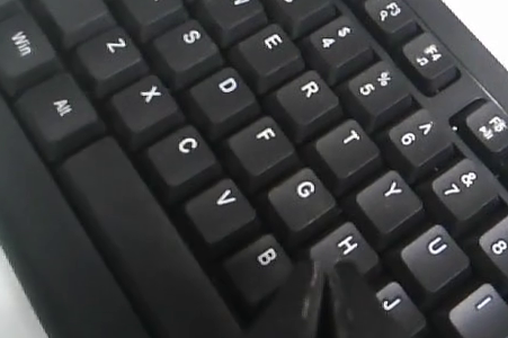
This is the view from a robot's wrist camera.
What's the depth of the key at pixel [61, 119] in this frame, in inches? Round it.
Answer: Approximately 6 in.
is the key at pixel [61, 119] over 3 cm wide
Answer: no
